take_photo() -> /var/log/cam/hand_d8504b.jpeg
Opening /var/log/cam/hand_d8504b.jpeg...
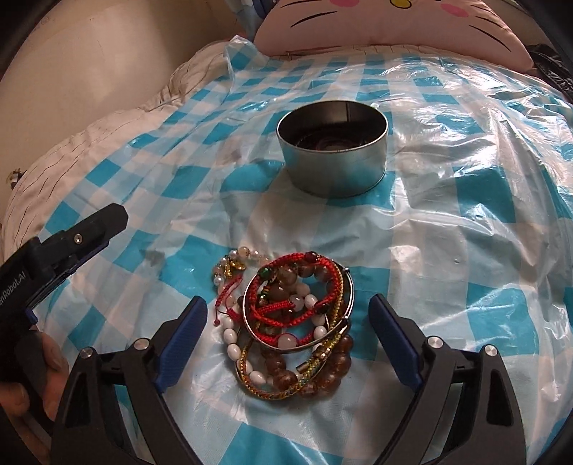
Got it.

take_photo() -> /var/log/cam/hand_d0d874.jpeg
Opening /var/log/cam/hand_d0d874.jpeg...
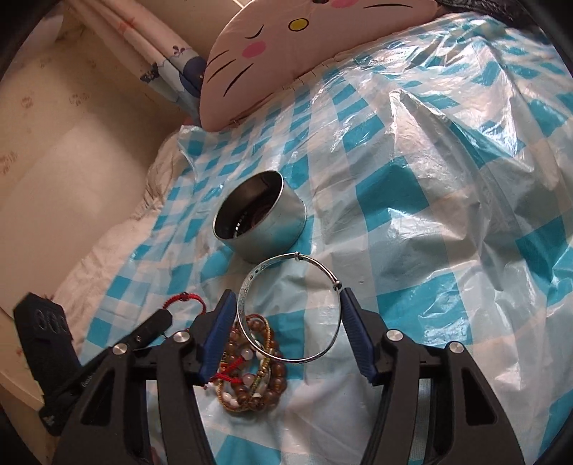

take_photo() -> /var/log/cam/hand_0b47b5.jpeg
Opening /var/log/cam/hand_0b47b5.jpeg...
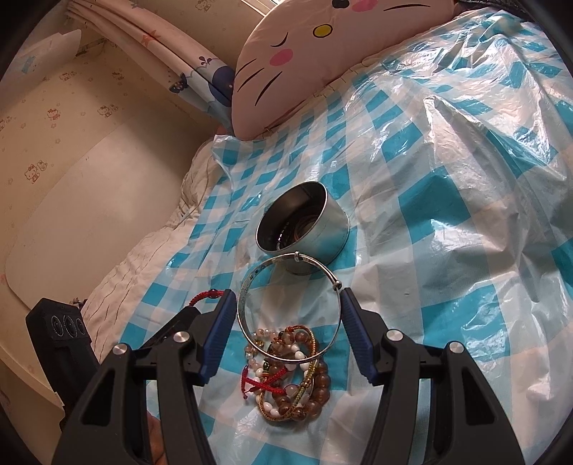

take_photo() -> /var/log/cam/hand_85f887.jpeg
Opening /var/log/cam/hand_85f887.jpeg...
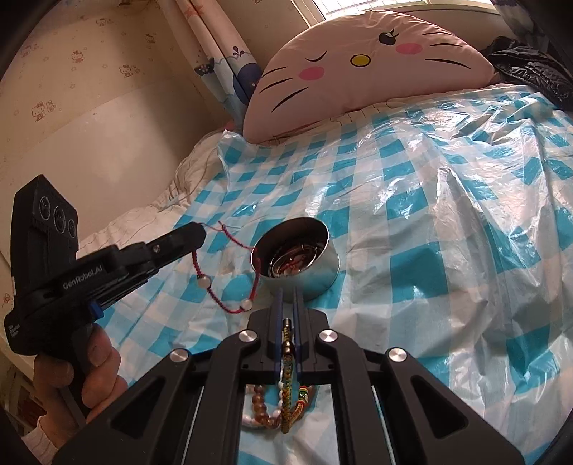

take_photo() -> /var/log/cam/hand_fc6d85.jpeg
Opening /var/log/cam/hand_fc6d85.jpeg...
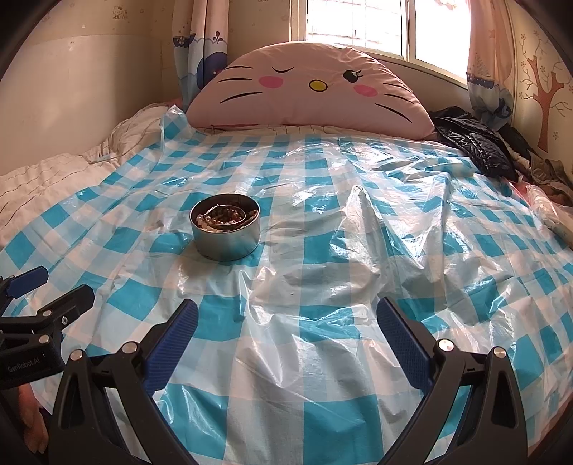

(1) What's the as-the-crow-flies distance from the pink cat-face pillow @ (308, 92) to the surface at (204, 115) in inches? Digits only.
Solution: 17.5
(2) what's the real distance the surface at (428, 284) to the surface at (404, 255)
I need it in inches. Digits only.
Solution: 1.9
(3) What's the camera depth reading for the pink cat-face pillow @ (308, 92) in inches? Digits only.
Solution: 29.1
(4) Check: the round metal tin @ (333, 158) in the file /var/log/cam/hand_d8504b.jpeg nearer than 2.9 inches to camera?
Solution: no
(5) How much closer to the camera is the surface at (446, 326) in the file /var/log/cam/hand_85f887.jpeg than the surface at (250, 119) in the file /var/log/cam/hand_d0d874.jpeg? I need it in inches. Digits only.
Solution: 23.3
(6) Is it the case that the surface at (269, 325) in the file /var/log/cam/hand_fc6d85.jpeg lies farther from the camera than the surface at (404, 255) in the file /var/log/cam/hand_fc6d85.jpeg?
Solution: no
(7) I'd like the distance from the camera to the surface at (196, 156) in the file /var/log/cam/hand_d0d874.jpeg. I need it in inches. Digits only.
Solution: 26.7
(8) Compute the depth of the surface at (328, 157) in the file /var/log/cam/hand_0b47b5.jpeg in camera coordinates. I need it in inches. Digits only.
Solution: 13.9
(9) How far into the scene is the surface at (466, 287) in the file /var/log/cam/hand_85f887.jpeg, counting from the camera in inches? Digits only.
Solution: 5.6
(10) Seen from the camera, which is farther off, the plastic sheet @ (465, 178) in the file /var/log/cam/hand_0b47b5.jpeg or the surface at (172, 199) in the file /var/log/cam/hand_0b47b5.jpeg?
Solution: surface at (172, 199) in the file /var/log/cam/hand_0b47b5.jpeg
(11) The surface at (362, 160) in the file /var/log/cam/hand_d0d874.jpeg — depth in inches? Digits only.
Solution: 8.0
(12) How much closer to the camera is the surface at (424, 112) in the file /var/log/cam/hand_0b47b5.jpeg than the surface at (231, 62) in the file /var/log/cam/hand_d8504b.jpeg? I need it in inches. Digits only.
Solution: 11.8
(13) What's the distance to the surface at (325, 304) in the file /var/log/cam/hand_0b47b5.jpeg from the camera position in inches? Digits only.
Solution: 7.2
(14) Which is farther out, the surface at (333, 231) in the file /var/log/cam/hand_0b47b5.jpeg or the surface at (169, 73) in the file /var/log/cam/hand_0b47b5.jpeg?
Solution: surface at (169, 73) in the file /var/log/cam/hand_0b47b5.jpeg
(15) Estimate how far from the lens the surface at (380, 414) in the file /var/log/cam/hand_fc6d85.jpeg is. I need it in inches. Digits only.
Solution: 4.3
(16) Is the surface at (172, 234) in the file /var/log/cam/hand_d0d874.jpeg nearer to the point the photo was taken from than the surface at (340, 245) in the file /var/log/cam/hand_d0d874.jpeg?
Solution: no
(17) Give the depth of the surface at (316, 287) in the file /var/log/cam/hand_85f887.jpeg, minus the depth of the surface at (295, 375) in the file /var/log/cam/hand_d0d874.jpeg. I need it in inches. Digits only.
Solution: 4.1
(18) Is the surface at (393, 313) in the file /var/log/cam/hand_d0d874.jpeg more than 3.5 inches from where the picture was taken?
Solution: yes
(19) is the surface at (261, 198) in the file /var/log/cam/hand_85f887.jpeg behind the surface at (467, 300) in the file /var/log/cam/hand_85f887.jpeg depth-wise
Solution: yes
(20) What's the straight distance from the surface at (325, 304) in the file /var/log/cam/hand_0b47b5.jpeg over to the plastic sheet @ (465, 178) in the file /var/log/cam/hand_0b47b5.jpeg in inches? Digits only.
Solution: 6.4
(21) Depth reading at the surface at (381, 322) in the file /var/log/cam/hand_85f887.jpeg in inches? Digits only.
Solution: 6.8
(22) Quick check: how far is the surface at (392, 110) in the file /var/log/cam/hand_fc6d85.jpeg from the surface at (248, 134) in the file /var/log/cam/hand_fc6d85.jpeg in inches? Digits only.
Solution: 23.7
